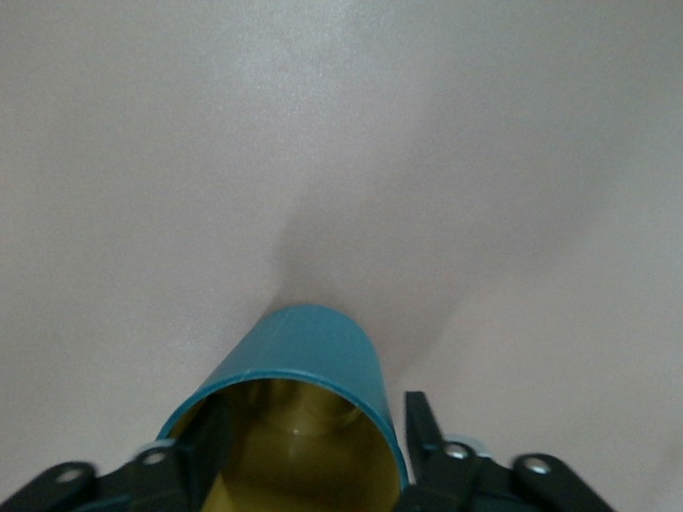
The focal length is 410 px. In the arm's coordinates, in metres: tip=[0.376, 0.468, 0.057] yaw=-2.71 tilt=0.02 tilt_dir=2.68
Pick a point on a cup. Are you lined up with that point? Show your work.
Cup: at (310, 356)
Going straight down, the gripper lands at: (321, 353)
Error right in the image ≈ -0.002 m
Error up in the image ≈ 0.027 m
Image right, in the arm's axes = (cos(yaw), sin(yaw)) = (cos(-2.71), sin(-2.71)) = (-0.908, -0.418)
Image up, in the arm's axes = (-sin(yaw), cos(yaw)) = (0.418, -0.908)
Move = error right × image right + error up × image up = -0.002 × (-0.908, -0.418) + 0.027 × (0.418, -0.908) = (0.013, -0.024) m
Goal = tip + move = (0.376, 0.468) + (0.013, -0.024) = (0.389, 0.444) m
Length of the move = √(0.013² + (-0.024)²) = 0.027 m
Lined up (within 0.02 m)? 0.027 ≥ 0.02, so no
